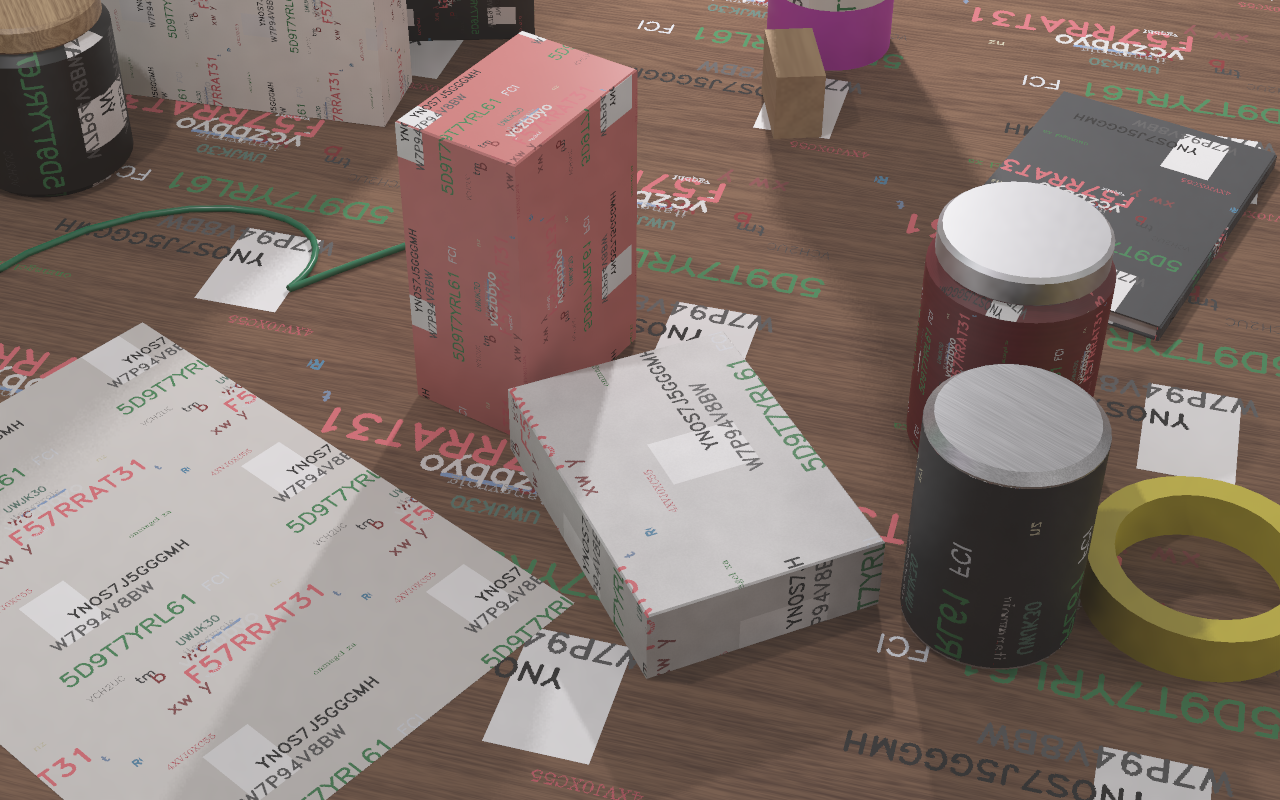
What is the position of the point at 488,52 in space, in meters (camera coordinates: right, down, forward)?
(-0.092, -0.212, 1.221)

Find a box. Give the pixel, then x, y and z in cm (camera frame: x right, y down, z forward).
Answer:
(692,502), at (2.2, 4.4, 85.7)

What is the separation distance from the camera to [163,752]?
798mm

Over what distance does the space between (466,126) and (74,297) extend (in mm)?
277

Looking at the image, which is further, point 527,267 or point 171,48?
point 171,48

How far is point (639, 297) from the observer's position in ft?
3.383

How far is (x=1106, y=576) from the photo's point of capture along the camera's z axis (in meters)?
0.843

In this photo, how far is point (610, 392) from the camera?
91.3 cm

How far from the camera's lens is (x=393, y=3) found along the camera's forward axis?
1137 mm

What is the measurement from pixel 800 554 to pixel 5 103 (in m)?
0.507

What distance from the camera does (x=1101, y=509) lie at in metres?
0.875

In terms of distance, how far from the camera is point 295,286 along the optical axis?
3.385 ft

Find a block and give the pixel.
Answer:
(793, 83)

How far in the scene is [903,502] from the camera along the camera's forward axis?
0.913m

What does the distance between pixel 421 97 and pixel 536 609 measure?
0.426 metres

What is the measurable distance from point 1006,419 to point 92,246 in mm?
522

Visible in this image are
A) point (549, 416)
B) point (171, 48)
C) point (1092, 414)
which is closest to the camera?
point (1092, 414)

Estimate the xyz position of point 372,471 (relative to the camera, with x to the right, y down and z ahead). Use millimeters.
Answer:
(-124, 33, 927)
